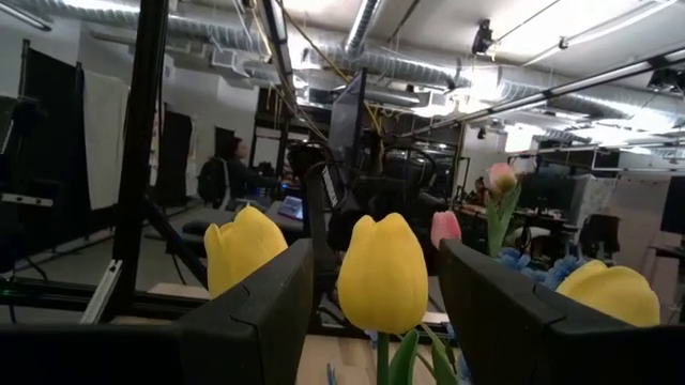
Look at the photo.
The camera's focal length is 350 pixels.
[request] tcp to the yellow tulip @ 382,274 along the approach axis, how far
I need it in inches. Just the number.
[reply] 0.6
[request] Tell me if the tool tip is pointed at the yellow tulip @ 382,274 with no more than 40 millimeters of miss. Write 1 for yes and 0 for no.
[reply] 1
